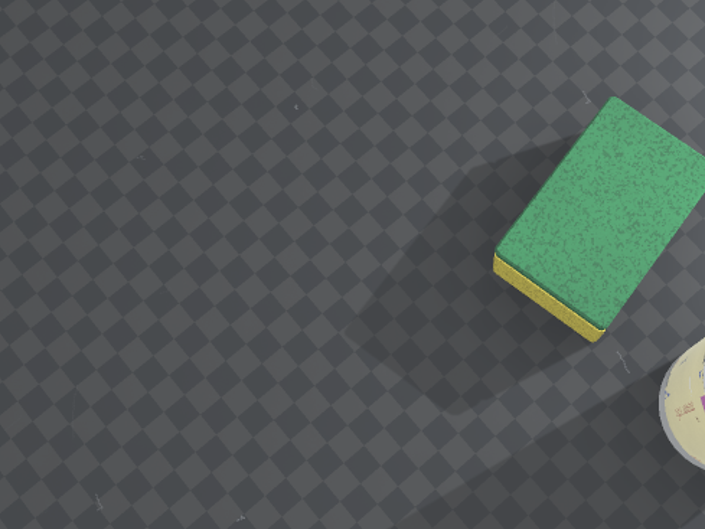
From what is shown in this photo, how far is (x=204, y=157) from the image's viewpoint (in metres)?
0.52

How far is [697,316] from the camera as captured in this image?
1.582 ft

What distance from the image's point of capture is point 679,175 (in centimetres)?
45.9

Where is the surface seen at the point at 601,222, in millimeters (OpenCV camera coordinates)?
(108, -18, 457)

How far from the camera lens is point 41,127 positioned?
21.05 inches

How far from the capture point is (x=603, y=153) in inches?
18.27

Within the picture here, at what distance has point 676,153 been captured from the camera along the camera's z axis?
461mm

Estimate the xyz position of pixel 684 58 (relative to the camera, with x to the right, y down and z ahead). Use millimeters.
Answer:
(162, -101, 511)

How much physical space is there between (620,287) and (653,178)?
5.2 centimetres

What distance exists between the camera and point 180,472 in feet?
1.61

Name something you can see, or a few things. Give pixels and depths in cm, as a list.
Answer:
- sponge [603, 218]: 45.8 cm

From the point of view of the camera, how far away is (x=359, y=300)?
500 millimetres
